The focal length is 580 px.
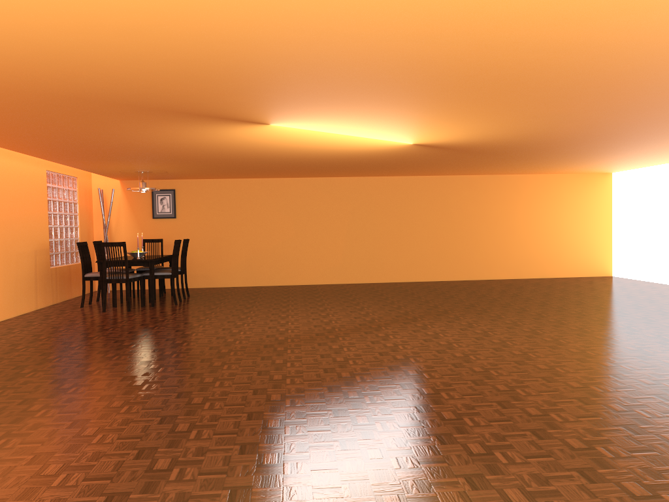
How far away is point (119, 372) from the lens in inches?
149

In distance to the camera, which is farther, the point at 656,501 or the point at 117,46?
the point at 117,46

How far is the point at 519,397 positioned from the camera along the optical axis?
3057 mm

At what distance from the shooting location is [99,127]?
4.44 m

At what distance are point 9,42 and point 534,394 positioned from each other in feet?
9.85

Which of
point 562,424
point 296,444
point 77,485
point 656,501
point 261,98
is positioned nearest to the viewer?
point 656,501

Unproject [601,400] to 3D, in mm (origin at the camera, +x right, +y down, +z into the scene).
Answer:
(1369, 766, 2972)

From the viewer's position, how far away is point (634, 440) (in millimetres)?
2414

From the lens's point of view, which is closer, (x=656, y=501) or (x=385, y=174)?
(x=656, y=501)

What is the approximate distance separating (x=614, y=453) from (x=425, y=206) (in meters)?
7.28

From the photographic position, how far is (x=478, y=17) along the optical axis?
224 centimetres

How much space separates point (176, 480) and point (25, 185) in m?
5.74

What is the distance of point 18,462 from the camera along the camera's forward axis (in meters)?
2.33

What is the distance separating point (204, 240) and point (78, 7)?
284 inches

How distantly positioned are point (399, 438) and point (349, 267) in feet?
22.5

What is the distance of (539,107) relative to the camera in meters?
4.02

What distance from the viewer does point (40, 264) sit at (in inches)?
279

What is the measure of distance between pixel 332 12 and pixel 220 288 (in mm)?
7228

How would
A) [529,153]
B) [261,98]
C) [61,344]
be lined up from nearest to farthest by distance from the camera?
1. [261,98]
2. [61,344]
3. [529,153]

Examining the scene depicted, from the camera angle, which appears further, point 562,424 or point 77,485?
point 562,424

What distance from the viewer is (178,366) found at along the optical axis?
391cm

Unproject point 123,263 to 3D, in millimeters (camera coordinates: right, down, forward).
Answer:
(-2534, 153, 6946)

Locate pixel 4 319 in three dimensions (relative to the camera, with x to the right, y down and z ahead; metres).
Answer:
(-3.52, 0.74, 6.19)
